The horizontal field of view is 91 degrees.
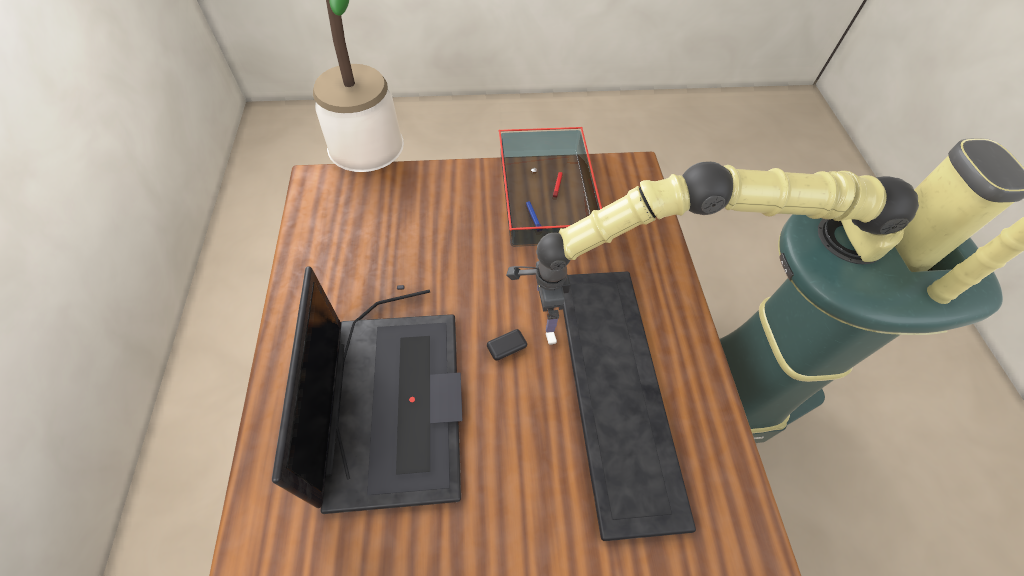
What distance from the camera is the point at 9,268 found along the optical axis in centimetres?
142.7

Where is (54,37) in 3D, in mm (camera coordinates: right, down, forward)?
(-1484, -813, 1633)

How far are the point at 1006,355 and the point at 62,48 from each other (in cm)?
385.7

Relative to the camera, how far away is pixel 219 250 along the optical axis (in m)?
2.445

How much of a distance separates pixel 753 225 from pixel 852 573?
1590 mm

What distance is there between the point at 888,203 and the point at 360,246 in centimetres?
133.7

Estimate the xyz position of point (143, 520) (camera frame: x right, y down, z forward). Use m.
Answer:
(-1.317, 0.831, 1.800)

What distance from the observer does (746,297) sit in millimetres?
2393

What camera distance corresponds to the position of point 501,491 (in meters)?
1.192

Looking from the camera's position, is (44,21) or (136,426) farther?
(136,426)

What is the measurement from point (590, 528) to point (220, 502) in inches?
56.68

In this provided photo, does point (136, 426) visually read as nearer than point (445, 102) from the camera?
Yes

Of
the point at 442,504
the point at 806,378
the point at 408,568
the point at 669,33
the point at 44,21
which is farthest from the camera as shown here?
the point at 669,33

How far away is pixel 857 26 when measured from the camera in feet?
9.625

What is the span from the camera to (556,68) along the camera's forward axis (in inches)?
119.78

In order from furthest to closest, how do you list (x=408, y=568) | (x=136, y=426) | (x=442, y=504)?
(x=136, y=426)
(x=442, y=504)
(x=408, y=568)

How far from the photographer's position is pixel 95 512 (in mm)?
1688

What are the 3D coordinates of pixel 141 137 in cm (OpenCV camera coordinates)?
(-150.3, -61.0, 204.2)

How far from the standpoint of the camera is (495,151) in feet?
9.441

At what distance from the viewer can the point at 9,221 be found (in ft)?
4.710

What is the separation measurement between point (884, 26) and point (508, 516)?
324.0cm

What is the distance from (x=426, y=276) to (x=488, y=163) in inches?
20.31
